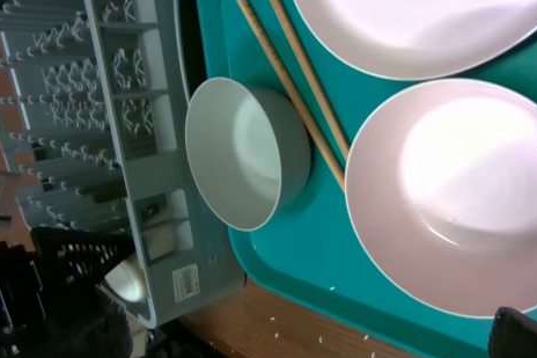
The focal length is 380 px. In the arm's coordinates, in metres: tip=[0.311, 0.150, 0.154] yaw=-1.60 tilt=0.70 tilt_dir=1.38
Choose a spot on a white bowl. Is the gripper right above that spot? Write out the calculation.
White bowl: pixel (471, 194)
Going straight down, the gripper lands at: (490, 182)
Gap right in the image: about -0.009 m
Gap up in the image: about -0.008 m
Image right, in the arm's axes = (cos(yaw), sin(yaw)) = (cos(-1.60), sin(-1.60)) = (-0.029, -1.000)
Image up, in the arm's axes = (-sin(yaw), cos(yaw)) = (1.000, -0.029)
Move = gap right * image right + gap up * image up = -0.009 * (-0.029, -1.000) + (-0.008) * (1.000, -0.029) = (-0.008, 0.009) m
Goal = tip + move = (0.311, 0.150) + (-0.008, 0.009) = (0.303, 0.159) m
Length of the move = sqrt((-0.008)^2 + 0.009^2) = 0.012 m
Lined up (within 0.02 m)? 0.012 < 0.02, so yes
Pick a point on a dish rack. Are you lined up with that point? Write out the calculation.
Dish rack: pixel (138, 190)
Going straight down, the gripper lands at: (490, 182)
Gap right in the image: about -0.249 m
Gap up in the image: about -0.038 m
Image right, in the arm's axes = (cos(yaw), sin(yaw)) = (cos(-1.60), sin(-1.60)) = (-0.029, -1.000)
Image up, in the arm's axes = (-sin(yaw), cos(yaw)) = (1.000, -0.029)
Move = gap right * image right + gap up * image up = -0.249 * (-0.029, -1.000) + (-0.038) * (1.000, -0.029) = (-0.031, 0.250) m
Goal = tip + move = (0.311, 0.150) + (-0.031, 0.250) = (0.280, 0.400) m
Length of the move = sqrt((-0.031)^2 + 0.250^2) = 0.252 m
Lined up (within 0.02 m)? 0.252 >= 0.02, so no
